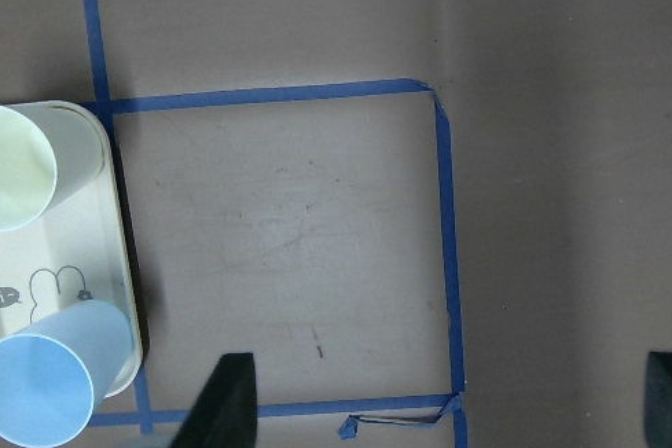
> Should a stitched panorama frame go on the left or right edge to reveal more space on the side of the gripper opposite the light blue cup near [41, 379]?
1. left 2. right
2
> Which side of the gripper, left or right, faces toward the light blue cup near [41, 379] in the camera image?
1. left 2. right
1
